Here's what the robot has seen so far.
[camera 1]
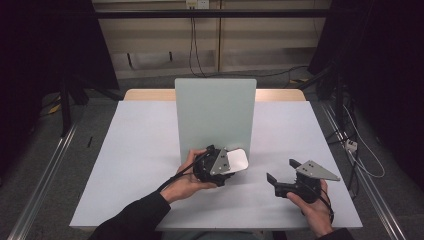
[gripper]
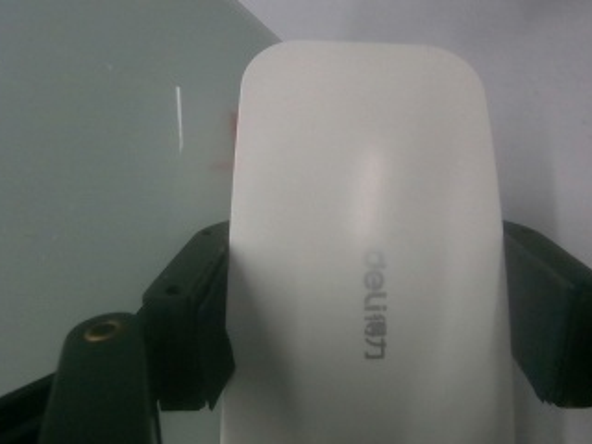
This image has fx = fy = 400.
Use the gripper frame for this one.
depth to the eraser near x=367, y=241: 78 millimeters
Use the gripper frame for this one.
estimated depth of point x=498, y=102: 177 millimeters
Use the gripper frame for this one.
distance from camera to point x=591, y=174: 142 millimeters
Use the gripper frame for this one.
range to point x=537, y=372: 71 millimeters
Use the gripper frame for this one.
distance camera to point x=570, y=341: 62 millimeters
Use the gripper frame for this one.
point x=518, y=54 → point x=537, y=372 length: 169 millimeters
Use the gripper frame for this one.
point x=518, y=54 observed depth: 184 millimeters
